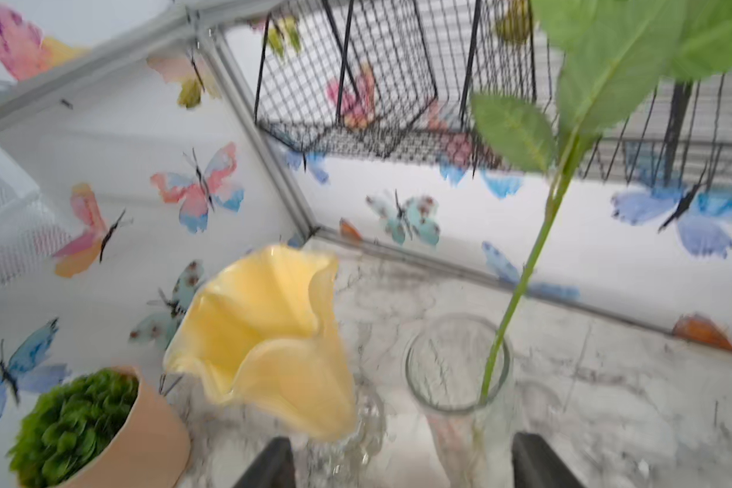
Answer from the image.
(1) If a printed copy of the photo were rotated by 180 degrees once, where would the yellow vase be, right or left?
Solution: right
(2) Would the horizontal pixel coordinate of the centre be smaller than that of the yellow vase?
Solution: no
